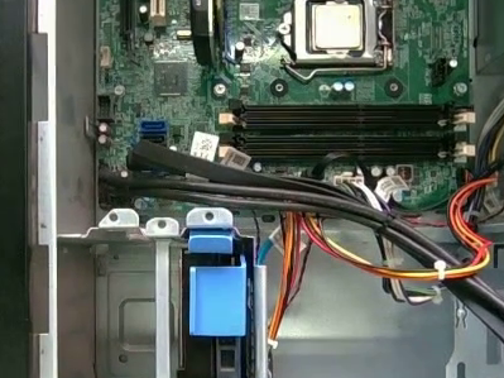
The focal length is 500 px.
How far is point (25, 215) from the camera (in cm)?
17.2
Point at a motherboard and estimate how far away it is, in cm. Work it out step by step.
Pixel: (255, 57)
Opposite edges: (97, 76), (469, 76)
Span in pixels = 469 - 97 = 372 px
Real span ≈ 24.4 cm
Distance = focal length · real span / span in pixels = 500 · 24.4 / 372 = 32.8 cm
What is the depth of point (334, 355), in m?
0.341
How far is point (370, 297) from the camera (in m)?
0.342
